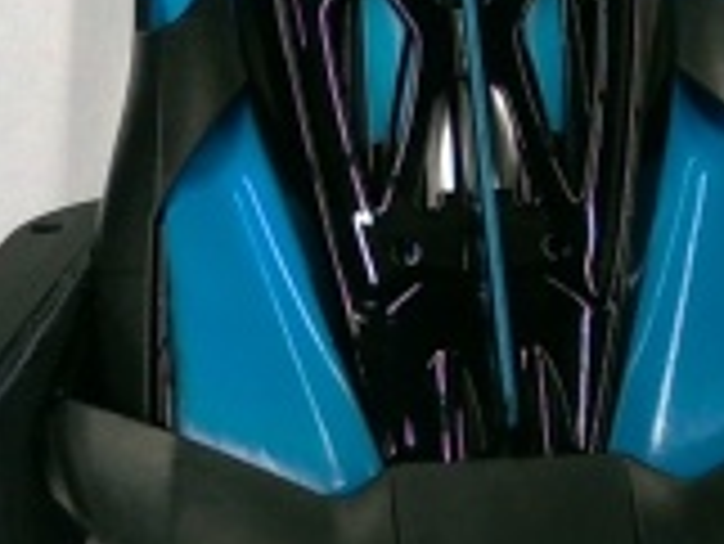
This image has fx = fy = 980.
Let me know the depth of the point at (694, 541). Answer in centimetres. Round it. approximately 6 centimetres
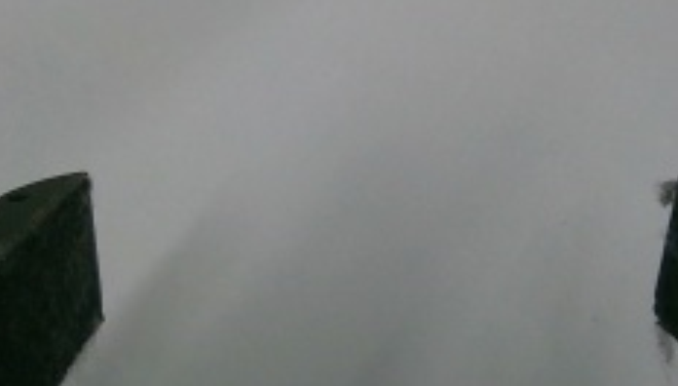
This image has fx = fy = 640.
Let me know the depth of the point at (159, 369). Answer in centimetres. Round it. approximately 15 centimetres
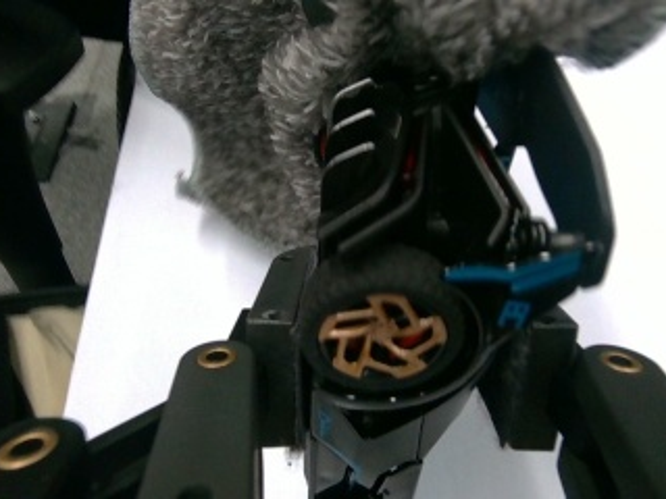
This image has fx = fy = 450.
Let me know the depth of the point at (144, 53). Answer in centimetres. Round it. approximately 15 centimetres
